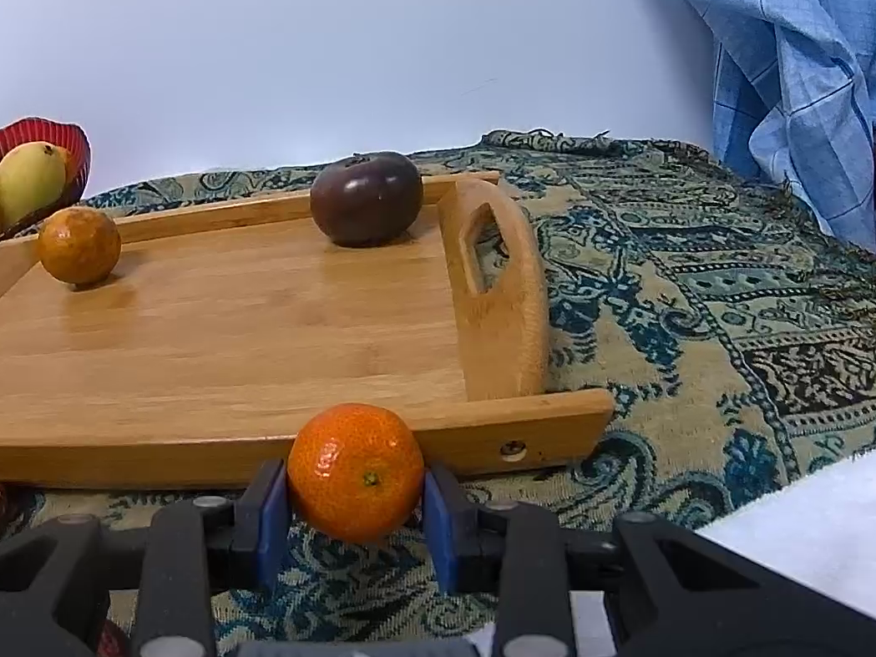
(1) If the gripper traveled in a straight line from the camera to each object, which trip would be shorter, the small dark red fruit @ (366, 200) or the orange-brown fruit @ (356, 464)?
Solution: the orange-brown fruit
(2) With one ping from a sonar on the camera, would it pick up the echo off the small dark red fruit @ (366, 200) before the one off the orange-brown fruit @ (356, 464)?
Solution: no
